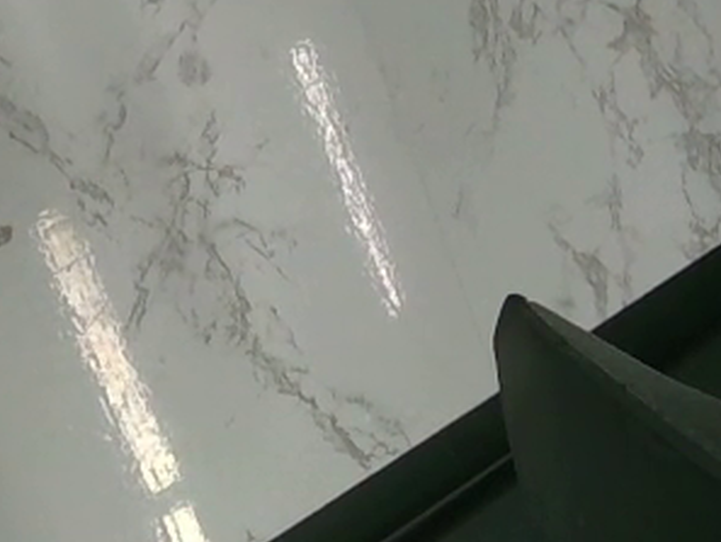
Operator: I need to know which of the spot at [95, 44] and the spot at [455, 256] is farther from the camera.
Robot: the spot at [455, 256]
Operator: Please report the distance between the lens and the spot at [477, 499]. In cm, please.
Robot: about 40.5 cm
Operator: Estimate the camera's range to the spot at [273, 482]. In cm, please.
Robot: about 35.2 cm
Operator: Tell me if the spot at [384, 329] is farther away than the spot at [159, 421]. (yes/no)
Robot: yes
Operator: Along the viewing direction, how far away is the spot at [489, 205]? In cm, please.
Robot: about 41.2 cm
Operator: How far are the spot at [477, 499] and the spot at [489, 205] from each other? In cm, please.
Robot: about 12.1 cm
